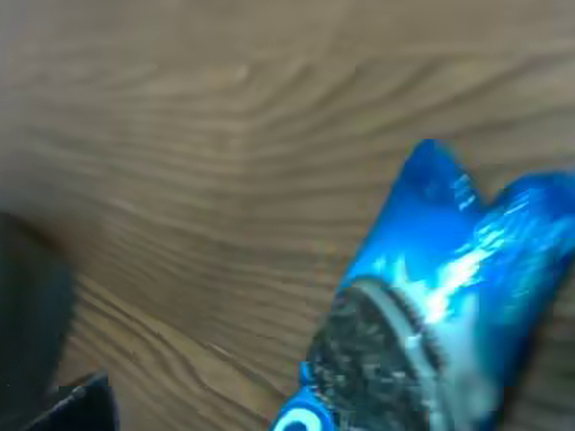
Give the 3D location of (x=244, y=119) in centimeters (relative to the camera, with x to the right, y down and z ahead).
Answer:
(-1.7, -4.1, 22.0)

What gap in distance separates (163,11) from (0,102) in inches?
8.90

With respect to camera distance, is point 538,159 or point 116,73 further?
point 116,73

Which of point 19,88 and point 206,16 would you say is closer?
point 206,16

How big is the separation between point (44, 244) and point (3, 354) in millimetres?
74

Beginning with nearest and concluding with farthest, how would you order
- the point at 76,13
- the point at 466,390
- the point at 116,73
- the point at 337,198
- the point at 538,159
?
1. the point at 466,390
2. the point at 538,159
3. the point at 337,198
4. the point at 116,73
5. the point at 76,13

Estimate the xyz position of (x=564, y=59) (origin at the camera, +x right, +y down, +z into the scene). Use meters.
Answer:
(0.077, -0.044, 0.131)

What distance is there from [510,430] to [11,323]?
0.237 meters

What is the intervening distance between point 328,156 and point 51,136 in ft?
0.806

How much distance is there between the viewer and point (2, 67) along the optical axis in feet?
1.579

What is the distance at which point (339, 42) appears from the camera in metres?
0.194

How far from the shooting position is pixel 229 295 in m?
0.194

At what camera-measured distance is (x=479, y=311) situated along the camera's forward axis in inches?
3.97

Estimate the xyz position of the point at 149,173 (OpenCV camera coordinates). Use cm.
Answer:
(-6.7, -2.1, 25.8)

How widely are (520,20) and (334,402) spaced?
0.121 meters

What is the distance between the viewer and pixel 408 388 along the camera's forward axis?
0.100 m

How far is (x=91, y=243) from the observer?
27.7 cm

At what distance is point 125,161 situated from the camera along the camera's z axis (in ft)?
0.911

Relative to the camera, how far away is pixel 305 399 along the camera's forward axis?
11.7cm

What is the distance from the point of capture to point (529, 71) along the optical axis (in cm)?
13.7

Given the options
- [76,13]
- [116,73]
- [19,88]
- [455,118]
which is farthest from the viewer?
[19,88]

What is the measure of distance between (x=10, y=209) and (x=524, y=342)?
0.355 metres

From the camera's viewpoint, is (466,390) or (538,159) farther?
(538,159)
